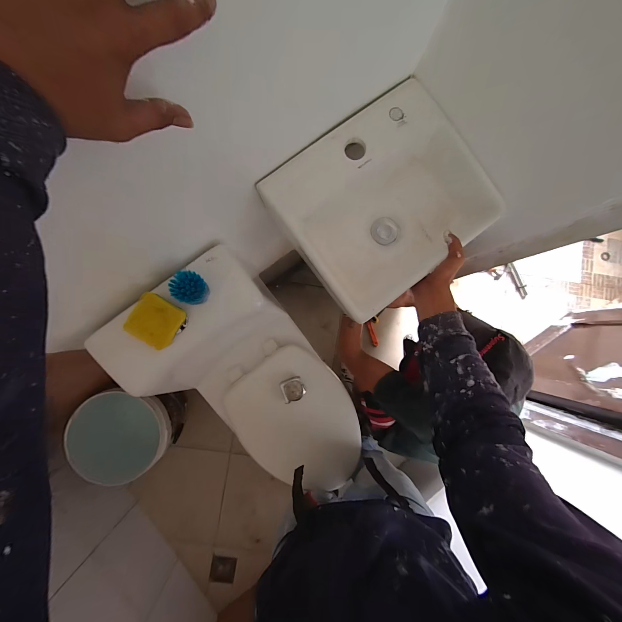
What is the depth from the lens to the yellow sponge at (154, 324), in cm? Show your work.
Edge pixels: (135, 304), (180, 331)
True size across the line of sight ≈ 9.2 cm
Size in the image = √((180 - 135)² + (331 - 304)²) = 52 px
Focal length ≈ 280 px
Depth = focal length × true size / size in the image = 280 × 9.2 / 52 = 49.5 cm
